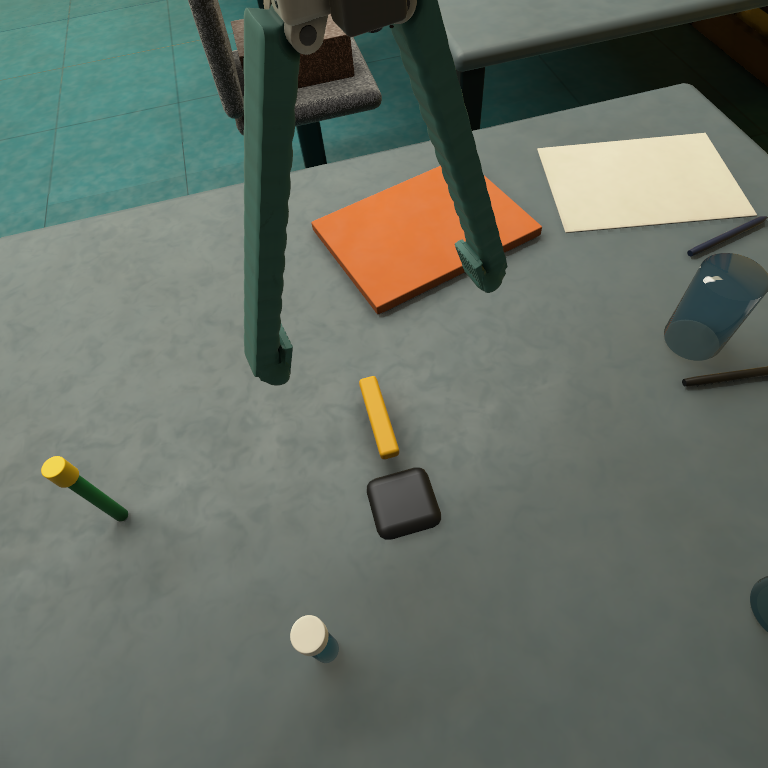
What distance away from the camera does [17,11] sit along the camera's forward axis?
311.8 centimetres

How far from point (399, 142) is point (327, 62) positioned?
665mm

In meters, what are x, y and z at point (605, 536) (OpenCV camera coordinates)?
(0.247, 0.170, 0.606)

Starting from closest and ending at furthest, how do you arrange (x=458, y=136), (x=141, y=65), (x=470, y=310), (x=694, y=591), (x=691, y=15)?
(x=458, y=136) → (x=694, y=591) → (x=470, y=310) → (x=691, y=15) → (x=141, y=65)

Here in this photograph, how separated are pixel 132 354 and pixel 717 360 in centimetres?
81.0

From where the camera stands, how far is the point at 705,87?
2.272m

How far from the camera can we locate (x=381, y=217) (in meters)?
0.886

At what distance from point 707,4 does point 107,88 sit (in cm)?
252.2

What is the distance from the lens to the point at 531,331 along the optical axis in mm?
765

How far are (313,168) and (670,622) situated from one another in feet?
2.902

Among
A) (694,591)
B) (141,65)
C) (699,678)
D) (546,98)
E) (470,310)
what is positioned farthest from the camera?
(141,65)

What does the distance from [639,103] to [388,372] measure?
765mm

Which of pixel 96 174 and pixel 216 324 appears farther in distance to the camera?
pixel 96 174

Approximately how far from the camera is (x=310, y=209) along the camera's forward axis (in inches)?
36.84

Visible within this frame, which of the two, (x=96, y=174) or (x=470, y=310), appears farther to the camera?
(x=96, y=174)

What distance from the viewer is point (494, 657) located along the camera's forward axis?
54.9 centimetres

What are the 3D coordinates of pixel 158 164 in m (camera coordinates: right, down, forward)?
(-0.929, -0.904, 2.240)

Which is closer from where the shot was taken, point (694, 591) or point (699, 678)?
point (699, 678)

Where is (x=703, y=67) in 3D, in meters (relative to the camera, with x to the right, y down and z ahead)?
(1.382, -1.369, 2.351)

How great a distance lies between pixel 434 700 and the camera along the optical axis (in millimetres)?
533

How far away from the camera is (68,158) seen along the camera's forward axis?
2.305 meters

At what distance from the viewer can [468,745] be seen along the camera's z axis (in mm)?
511

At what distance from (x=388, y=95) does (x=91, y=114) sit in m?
1.356
